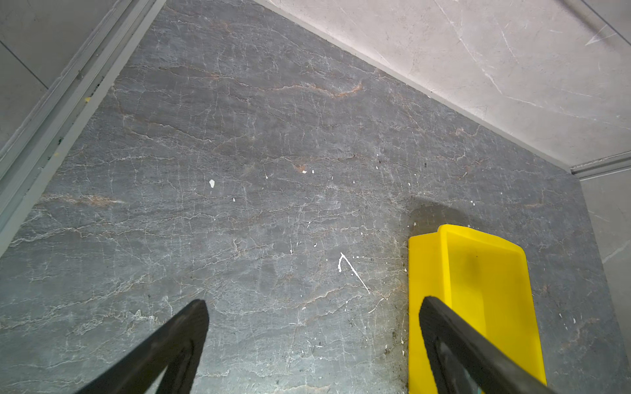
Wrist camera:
Operator: How far into the scene is the spot at pixel (478, 320), counting from the camera?
Robot: 0.374 meters
Operator: Depth of the spot at pixel (547, 78) from the viewer?
Robot: 0.468 meters
Operator: Compare the depth of the spot at pixel (487, 319) and the spot at pixel (525, 222). Which is farther?
Robot: the spot at pixel (525, 222)
Operator: From where this photo was taken, how far away is the spot at pixel (496, 227)?
Robot: 0.458 meters
Operator: Estimate how far from the lens the spot at pixel (259, 62) is.
Robot: 0.360 meters
Operator: Guess how far the spot at pixel (480, 265) is from the lens.
Robot: 0.405 meters
Operator: In the actual world, the spot at pixel (480, 265) is how far from the spot at pixel (547, 78)?
Robot: 0.405 meters
